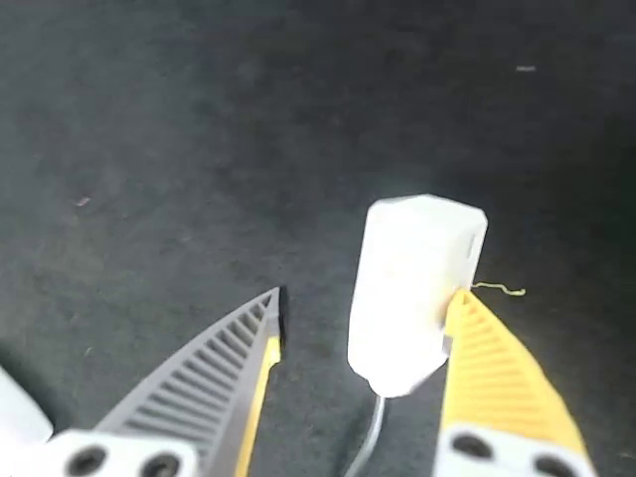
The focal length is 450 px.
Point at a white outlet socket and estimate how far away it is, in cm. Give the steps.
Position in the image: (413, 282)
Endpoints: (381, 396), (433, 196)
Span in pixels = sqrt((433 - 381)^2 + (396 - 196)^2) = 207 px
Physical span: about 6.2 cm
Depth = focal length * physical span / span in pixels = 450 * 6.2 / 207 = 13.5 cm
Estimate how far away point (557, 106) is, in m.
0.13
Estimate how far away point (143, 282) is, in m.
0.20
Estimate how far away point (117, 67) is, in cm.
17.9
